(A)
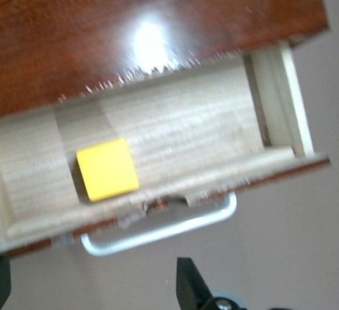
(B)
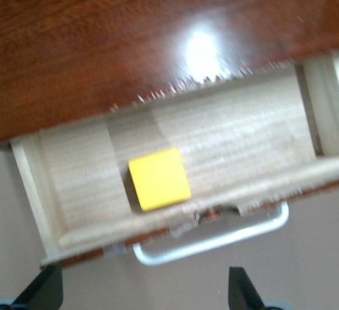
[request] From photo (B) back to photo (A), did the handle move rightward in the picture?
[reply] no
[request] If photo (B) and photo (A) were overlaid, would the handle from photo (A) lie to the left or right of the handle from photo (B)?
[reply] left
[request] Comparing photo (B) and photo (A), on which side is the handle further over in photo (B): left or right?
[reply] right
